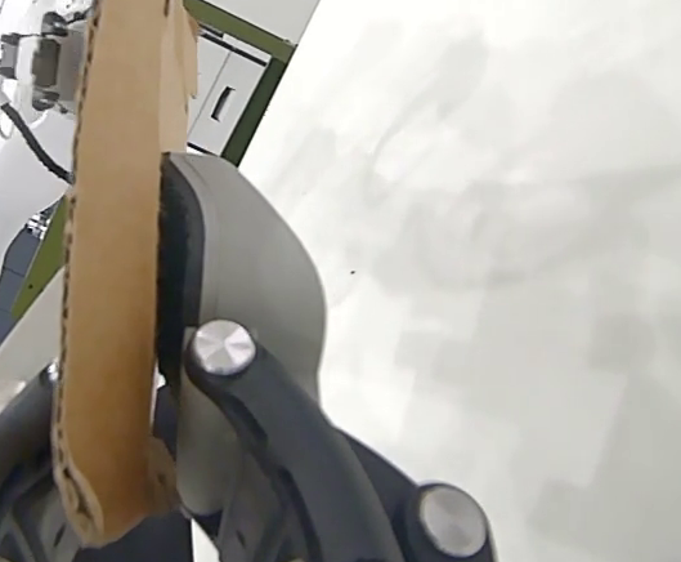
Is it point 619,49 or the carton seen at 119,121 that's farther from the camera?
point 619,49
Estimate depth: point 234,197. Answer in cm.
9.7 centimetres
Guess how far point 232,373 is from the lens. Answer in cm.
8.1 centimetres
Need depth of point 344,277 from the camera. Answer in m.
0.421 metres
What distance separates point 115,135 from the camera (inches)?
3.3 inches
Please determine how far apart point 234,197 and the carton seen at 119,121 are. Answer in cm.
2.3 centimetres
